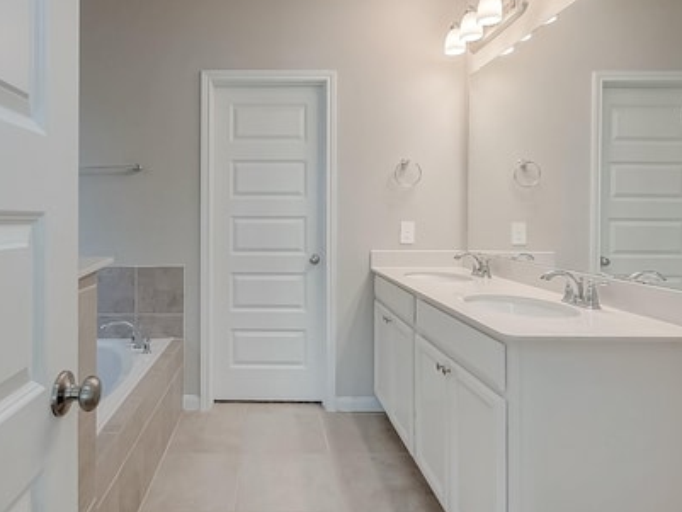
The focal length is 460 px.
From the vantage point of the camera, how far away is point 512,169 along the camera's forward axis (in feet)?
7.92

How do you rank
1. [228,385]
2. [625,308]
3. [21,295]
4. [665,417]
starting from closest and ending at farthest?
[21,295], [665,417], [625,308], [228,385]

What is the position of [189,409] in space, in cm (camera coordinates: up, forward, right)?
(-91, 274, -92)

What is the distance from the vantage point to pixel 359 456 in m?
2.40

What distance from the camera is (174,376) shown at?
2.52 metres

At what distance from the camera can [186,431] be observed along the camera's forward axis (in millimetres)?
2492

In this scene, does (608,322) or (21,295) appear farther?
(608,322)

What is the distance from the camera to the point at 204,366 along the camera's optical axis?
9.05ft

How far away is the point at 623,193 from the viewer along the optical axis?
5.67ft

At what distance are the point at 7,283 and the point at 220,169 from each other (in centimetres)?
233

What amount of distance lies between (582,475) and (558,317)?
0.58m

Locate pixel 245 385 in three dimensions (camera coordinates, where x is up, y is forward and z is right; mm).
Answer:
(-793, 2896, -612)

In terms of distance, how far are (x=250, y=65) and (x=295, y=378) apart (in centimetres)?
194

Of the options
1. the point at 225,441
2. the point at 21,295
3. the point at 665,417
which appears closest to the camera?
the point at 21,295

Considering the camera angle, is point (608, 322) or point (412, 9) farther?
point (412, 9)

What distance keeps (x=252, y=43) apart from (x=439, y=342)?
1.98m

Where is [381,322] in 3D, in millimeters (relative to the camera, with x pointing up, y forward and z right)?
(-360, 2724, 202)

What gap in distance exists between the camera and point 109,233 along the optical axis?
2.61 metres

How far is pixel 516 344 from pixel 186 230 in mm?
1956

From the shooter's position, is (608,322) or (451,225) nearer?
(608,322)

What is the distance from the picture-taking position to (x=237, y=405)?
9.36ft

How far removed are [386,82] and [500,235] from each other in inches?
43.2

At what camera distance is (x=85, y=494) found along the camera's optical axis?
1229 mm
